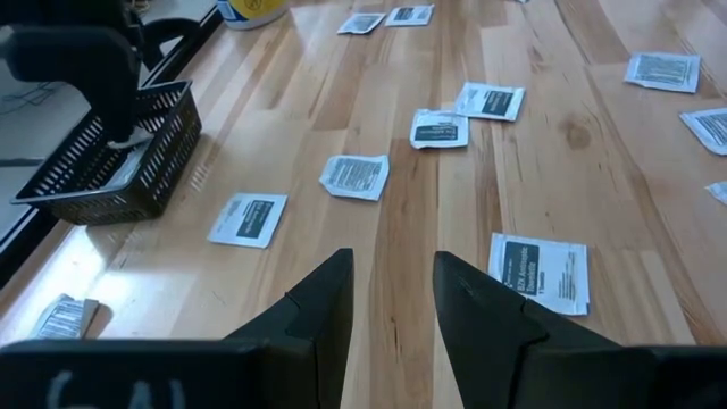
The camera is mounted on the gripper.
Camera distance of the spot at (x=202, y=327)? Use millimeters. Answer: Around 256 mm.
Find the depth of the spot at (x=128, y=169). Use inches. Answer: It's about 15.3 in away.
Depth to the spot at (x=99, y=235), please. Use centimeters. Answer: Approximately 33.7 cm.
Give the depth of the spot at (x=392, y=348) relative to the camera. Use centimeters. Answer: I'd say 22.2 cm.
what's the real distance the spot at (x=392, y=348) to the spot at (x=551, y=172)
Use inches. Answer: Close to 7.1 in.
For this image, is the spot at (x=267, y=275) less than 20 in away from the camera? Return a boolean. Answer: True
